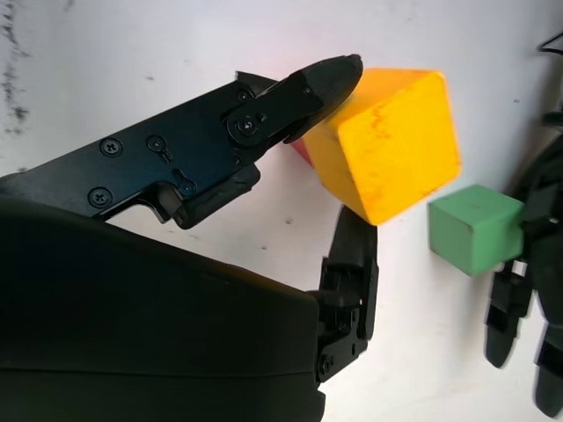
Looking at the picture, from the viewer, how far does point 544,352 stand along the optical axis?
23.1cm

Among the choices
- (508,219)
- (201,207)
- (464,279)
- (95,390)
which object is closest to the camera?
(95,390)

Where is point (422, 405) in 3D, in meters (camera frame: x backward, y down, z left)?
(-0.427, 0.242, -0.166)

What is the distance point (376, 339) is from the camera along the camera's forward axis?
1.131 ft

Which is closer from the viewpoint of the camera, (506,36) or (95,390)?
(95,390)

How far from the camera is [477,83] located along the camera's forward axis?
25.4cm

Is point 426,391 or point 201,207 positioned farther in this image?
point 426,391

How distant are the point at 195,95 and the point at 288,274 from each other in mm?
150

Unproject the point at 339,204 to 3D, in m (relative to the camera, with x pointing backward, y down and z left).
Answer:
(-0.264, -0.006, -0.038)

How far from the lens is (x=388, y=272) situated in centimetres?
31.1

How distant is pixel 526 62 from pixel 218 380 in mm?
310

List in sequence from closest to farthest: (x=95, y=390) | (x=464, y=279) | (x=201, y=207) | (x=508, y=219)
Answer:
(x=95, y=390) < (x=201, y=207) < (x=508, y=219) < (x=464, y=279)

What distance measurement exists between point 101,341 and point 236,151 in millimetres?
53

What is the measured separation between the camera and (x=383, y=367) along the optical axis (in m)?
0.368

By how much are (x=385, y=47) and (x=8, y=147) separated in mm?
227

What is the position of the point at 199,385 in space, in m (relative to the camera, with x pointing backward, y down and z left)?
(-0.064, 0.032, 0.017)

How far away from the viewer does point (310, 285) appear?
28.7cm

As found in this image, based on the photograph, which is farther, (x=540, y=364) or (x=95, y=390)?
(x=540, y=364)

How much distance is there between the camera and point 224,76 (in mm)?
199

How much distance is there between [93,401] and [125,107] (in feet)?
0.571

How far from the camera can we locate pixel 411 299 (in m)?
0.336

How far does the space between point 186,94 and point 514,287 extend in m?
0.263

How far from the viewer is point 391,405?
0.404 metres
